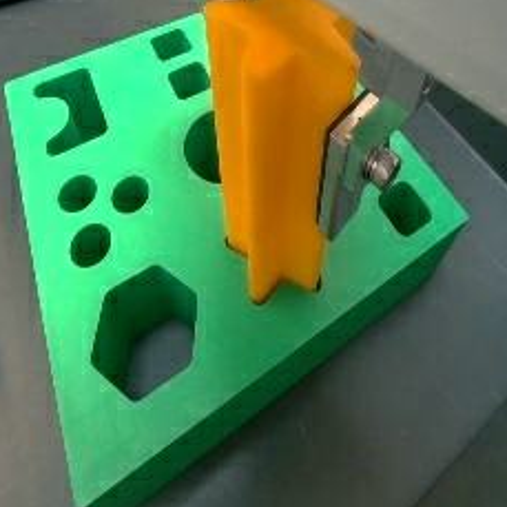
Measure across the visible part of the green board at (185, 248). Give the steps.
Actual size ≈ 23.9 cm
Opposite edges: (46, 68), (290, 383)
Apparent size = √((290 − 46)² + (383 − 68)²) = 398 px
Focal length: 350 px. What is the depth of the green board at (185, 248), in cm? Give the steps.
Distance from the camera = focal length × actual size / apparent size = 350 × 23.9 / 398 = 21.0 cm
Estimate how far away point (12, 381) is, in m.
0.20
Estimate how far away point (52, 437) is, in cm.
19.0
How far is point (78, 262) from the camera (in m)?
0.19
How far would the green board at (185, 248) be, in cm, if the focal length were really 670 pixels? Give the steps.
Distance from the camera = focal length × actual size / apparent size = 670 × 23.9 / 398 = 40.2 cm
